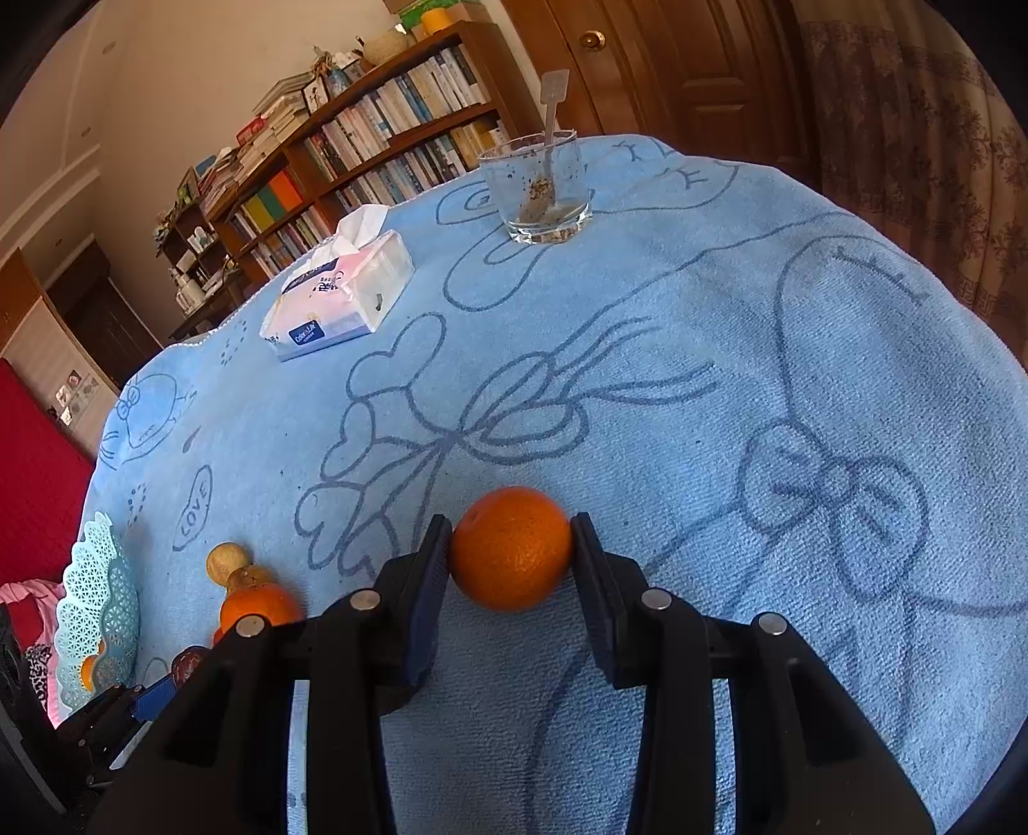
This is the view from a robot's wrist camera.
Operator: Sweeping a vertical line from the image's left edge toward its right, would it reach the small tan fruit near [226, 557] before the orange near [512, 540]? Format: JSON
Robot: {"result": "yes"}
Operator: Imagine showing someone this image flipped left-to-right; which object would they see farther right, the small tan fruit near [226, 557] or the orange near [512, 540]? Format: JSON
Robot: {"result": "the small tan fruit"}
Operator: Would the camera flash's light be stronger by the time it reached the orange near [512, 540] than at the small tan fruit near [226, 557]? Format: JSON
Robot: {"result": "yes"}
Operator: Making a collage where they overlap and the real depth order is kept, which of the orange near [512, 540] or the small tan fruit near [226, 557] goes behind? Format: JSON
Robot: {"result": "the small tan fruit"}
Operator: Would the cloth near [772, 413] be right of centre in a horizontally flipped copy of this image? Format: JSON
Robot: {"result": "no"}
